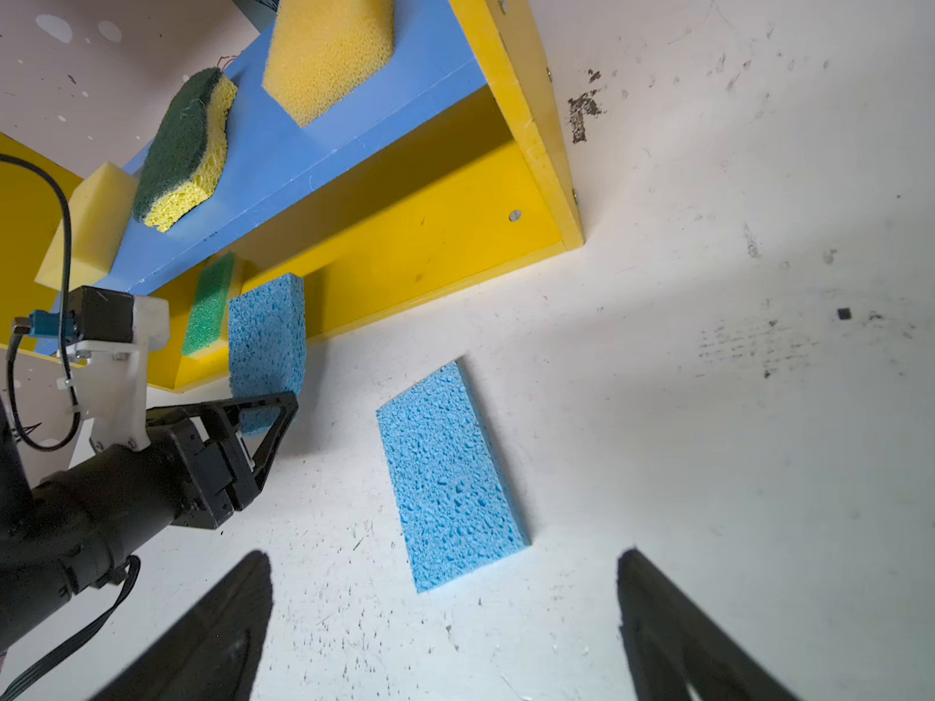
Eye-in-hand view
[request] Viewed from the camera, which direction does the yellow sponge at column 335, row 37 move if it trades places with the green sponge at column 186, row 154: left or right?
[reply] left
[request] If the arm must grab whichever item is horizontally nearer the left edge of the image, which does it take, the yellow sponge at column 335, row 37 or the green sponge at column 186, row 154?
[reply] the green sponge
